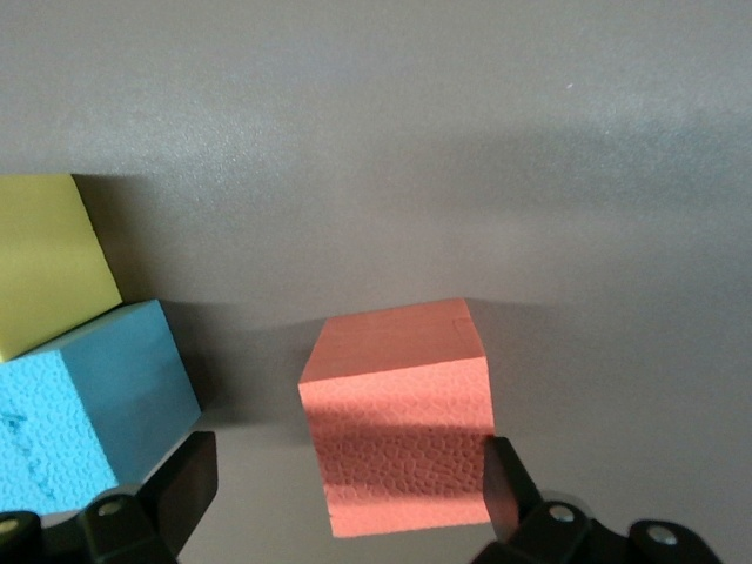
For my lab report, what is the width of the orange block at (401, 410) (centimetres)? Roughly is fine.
6 centimetres

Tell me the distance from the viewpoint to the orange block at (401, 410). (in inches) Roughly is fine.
6 inches

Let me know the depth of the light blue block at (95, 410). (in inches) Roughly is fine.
6 inches

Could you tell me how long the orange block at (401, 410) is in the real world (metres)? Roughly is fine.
0.08 metres

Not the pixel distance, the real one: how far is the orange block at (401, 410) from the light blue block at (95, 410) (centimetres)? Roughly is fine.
11 centimetres

